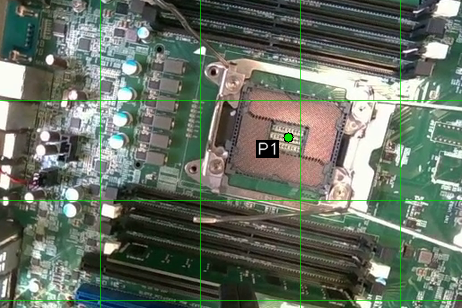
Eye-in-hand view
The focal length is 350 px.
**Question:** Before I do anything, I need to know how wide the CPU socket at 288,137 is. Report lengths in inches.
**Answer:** Approx. 2.3 inches

